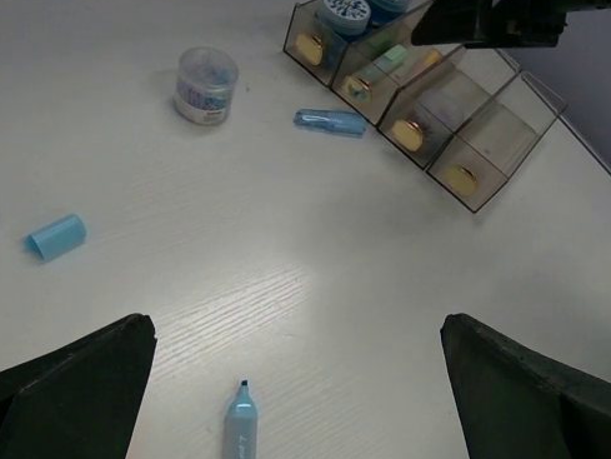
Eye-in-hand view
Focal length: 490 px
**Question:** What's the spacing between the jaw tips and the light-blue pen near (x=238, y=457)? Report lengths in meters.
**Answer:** About 0.244 m straight-line.

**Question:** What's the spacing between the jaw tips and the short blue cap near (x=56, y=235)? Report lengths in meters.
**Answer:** About 0.309 m straight-line.

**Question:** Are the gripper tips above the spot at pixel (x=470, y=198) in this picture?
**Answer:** No.

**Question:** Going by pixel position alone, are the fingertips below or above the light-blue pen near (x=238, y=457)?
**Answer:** In the picture, the fingertips are above the light-blue pen near (x=238, y=457).

